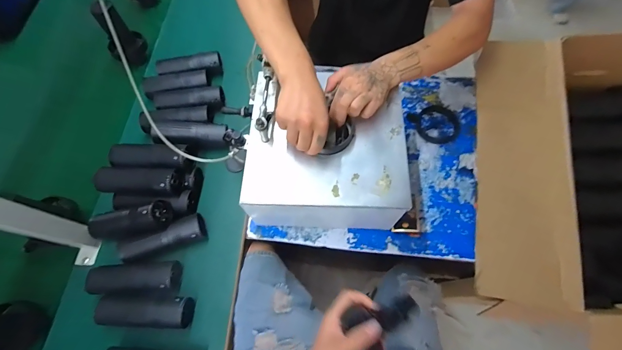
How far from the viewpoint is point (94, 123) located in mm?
975

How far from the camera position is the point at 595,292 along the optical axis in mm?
678

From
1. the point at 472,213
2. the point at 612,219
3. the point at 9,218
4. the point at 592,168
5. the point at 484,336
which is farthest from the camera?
the point at 484,336

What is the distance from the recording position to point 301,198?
0.53 m

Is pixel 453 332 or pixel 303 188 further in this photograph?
pixel 453 332

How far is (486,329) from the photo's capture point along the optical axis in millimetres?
1125

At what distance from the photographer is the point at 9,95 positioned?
87.6 cm

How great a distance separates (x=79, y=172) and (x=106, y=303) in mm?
646

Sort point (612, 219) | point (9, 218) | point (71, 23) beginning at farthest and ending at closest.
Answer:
point (71, 23) > point (612, 219) > point (9, 218)

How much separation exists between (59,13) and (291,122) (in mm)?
1027

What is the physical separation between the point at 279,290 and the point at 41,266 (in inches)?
19.91

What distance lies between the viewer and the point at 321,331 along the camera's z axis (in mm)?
406

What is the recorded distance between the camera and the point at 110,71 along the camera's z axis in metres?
0.94

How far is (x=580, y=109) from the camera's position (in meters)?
0.86

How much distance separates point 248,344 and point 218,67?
26.07 inches

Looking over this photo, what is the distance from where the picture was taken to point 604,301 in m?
0.67

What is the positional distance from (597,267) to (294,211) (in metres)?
0.72

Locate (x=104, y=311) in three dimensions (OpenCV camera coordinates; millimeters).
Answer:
(-375, 247, 539)

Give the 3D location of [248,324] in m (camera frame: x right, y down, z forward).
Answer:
(-0.119, 0.286, 0.568)

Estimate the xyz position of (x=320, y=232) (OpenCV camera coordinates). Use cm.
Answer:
(2.1, 12.7, 65.8)

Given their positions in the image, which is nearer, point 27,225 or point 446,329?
point 27,225

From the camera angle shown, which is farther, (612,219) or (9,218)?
(612,219)

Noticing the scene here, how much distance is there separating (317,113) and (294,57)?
10.5 centimetres
